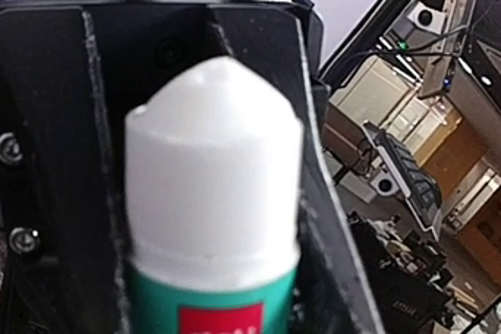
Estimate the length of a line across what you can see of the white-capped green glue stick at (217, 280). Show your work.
Physical size ≈ 1.9 cm
Endpoints: (131, 280), (293, 280)
Size in the image = 293 − 131 = 162 px
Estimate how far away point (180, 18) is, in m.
0.11
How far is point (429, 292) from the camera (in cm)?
346.2
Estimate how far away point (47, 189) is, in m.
0.06
